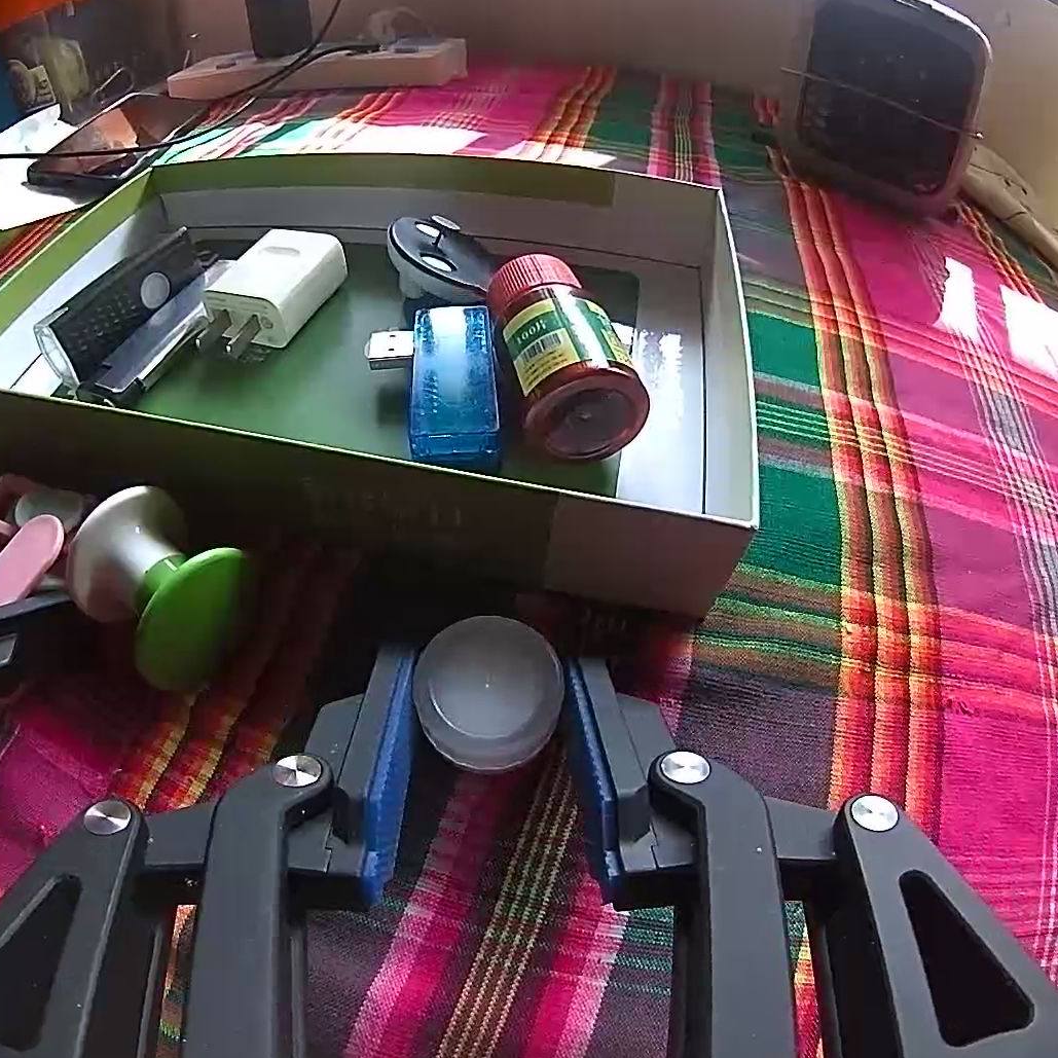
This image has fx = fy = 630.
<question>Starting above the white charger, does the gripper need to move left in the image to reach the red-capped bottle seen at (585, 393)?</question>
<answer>no</answer>
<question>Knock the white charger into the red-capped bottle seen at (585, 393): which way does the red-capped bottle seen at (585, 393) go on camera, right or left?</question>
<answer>right</answer>
